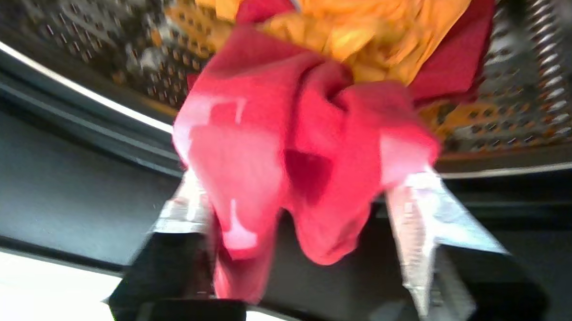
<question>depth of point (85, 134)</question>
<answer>Somewhere near 0.190 m.</answer>
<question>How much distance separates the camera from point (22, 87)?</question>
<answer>Estimated at 0.175 m.</answer>
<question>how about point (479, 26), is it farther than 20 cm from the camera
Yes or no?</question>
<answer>Yes.</answer>
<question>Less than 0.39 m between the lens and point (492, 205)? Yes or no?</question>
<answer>Yes.</answer>
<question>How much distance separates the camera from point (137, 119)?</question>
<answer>Around 0.192 m.</answer>
